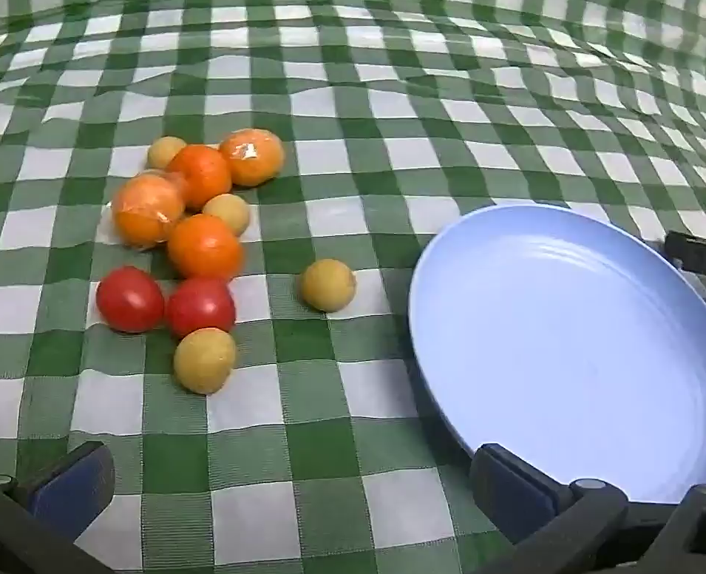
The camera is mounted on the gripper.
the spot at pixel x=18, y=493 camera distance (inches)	3.3
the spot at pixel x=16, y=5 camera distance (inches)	16.7
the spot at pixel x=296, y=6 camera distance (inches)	19.7
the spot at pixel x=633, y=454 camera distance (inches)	9.4
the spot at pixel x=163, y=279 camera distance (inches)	10.7
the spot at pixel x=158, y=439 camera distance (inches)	8.4
